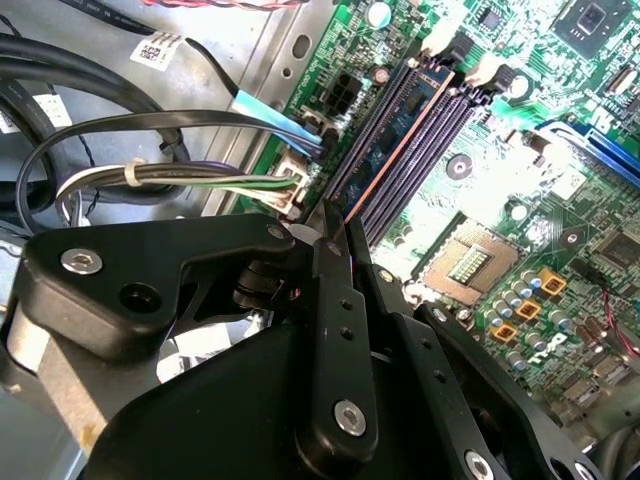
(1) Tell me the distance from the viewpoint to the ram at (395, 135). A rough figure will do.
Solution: Around 164mm
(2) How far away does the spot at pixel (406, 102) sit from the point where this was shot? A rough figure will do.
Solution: Around 158mm
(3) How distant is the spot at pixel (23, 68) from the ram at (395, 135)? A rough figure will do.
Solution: Around 128mm
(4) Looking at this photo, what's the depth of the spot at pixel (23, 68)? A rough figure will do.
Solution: Around 113mm
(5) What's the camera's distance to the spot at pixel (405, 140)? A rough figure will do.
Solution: Around 165mm
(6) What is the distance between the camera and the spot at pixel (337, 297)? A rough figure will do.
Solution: Around 93mm
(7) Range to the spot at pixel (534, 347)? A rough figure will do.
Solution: Around 223mm
